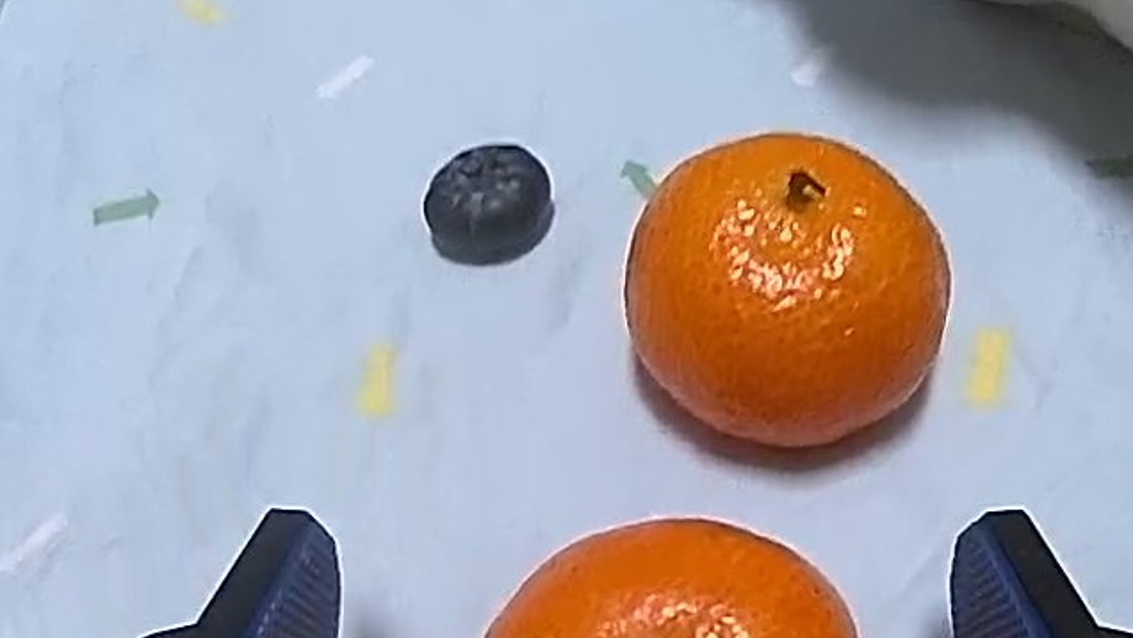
Hey, how wide's the blueberry?
Answer: 2.2 cm
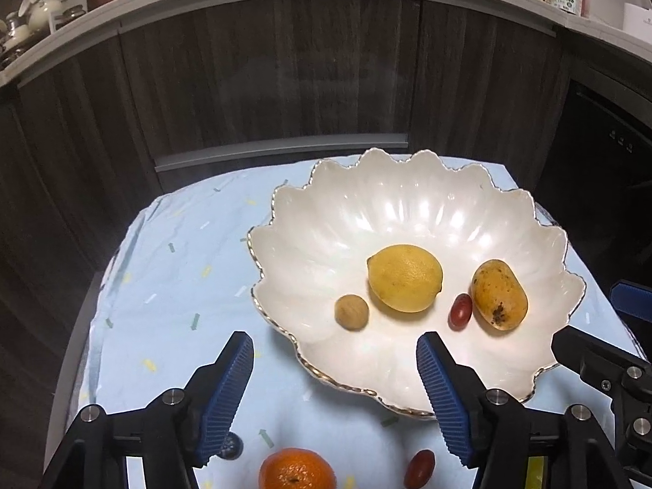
Hey, how wide's the yellow fruit at (406,275)?
Answer: 5.8 cm
